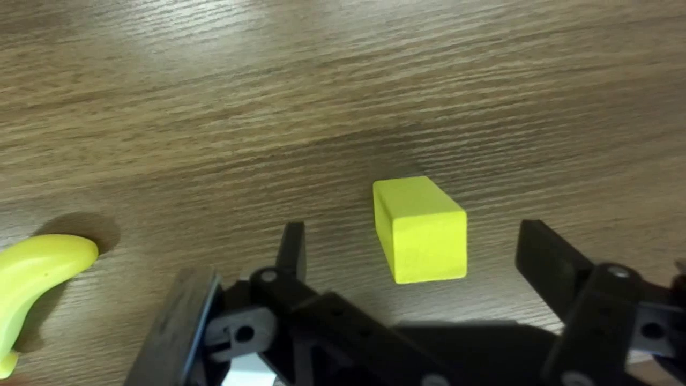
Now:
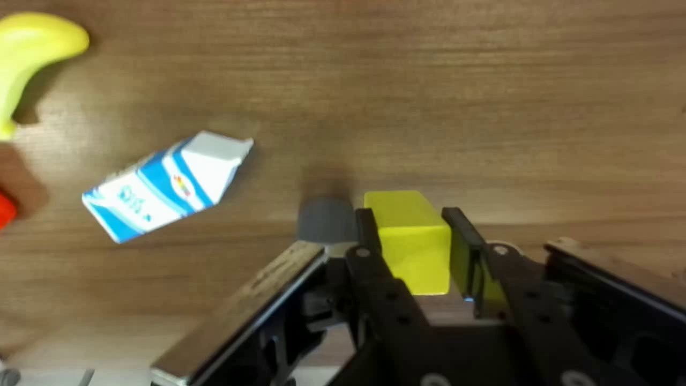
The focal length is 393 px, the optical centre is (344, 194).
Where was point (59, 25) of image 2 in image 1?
[64, 245]
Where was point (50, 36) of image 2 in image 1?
[55, 259]
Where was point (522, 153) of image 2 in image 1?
hidden
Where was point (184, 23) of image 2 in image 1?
[201, 215]
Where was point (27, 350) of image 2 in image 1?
out of view
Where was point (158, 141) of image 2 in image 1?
hidden
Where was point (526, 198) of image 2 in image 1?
hidden
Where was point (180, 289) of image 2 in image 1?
out of view
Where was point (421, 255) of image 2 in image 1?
moved
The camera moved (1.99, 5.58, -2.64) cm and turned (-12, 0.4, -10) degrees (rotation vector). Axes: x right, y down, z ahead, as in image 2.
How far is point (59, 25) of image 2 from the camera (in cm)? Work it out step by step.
Same point in image 1: (64, 245)
Lens distortion: small
With the camera's turn undone = (64, 245) rotated by (12, -0.4, 10) degrees = (60, 112)
Disparity in y = 112 - 25 = 87 px
Pixels from centre = 112 - 194 = -82 px
Depth = (focal length · move down - pixels from centre · move ahead) / disparity = (393 · 5.58 - (-82) · (-2.64)) / 87 = (2192.94 - 216.48) / 87 = 1976.46 / 87 = 22.7 cm
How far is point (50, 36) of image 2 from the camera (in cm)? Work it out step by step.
Same point in image 1: (55, 259)
Lens distortion: small
With the camera's turn undone = (55, 259) rotated by (12, -0.4, 10) degrees = (51, 125)
Disparity in y = 125 - 36 = 89 px
Pixels from centre = 125 - 194 = -69 px
Depth = (focal length · move down - pixels from centre · move ahead) / disparity = (393 · 5.58 - (-69) · (-2.64)) / 89 = (2192.94 - 182.16) / 89 = 2010.78 / 89 = 22.6 cm
